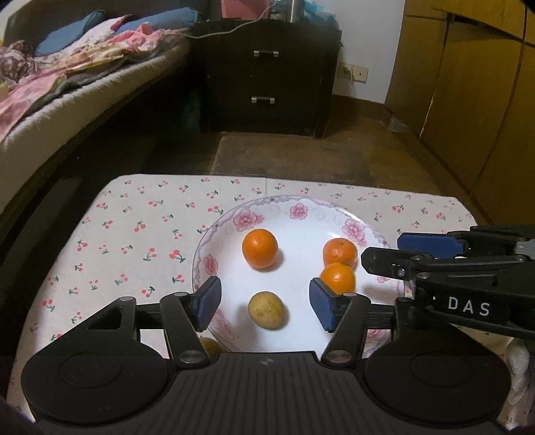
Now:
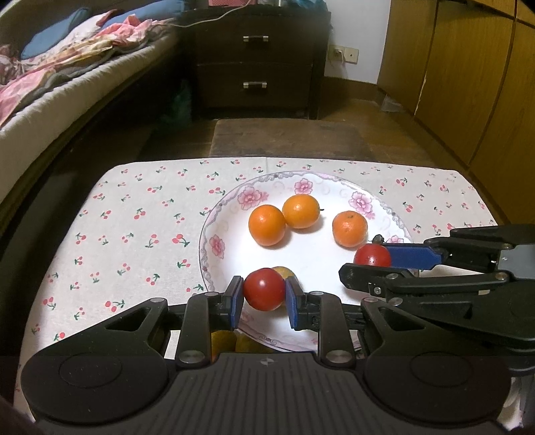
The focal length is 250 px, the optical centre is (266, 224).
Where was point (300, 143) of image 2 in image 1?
[301, 164]
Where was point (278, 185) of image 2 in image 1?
[274, 209]
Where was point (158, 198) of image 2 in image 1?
[158, 213]
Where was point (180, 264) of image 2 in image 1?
[174, 279]
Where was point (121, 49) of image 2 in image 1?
[132, 58]
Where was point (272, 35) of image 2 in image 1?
[282, 51]
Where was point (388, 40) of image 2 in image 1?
[397, 60]
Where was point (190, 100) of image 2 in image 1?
[199, 111]
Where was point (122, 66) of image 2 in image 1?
[131, 75]
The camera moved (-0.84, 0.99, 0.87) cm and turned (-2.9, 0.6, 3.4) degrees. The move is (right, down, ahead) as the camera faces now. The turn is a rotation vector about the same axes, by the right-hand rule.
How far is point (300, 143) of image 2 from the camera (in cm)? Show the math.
Same point in image 1: (301, 164)
Lens distortion: small
Corrected for the turn = (301, 164) rotated by (2.9, -0.6, -3.4) degrees = (295, 149)
Shift in y = 149 - 143 = 6 px, too small to triangulate
Depth by eye ≈ 38.8 cm
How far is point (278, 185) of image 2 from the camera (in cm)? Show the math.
Same point in image 1: (274, 209)
Lens distortion: small
Corrected for the turn = (274, 209) rotated by (2.9, -0.6, -3.4) degrees = (270, 196)
Shift in y = 196 - 185 = 11 px
Pixels from centre = 196 - 224 = -28 px
Depth = (focal length * move down - pixels from centre * move ahead) / shift = (250 * 0.99 - (-28) * 0.87) / 11 = (247.5 - (-24.36)) / 11 = 271.86 / 11 = 24.7 cm
